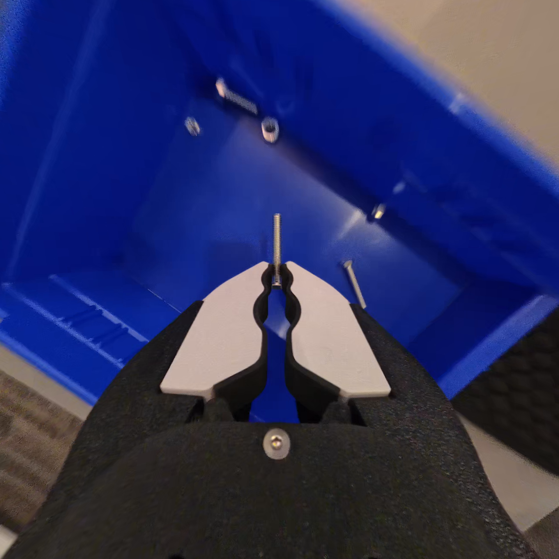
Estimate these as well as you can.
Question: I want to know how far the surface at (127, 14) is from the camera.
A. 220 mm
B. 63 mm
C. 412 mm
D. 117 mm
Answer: D

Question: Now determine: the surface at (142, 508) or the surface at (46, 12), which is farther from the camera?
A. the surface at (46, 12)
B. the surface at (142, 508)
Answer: A

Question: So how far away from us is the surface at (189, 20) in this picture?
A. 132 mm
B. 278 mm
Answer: A

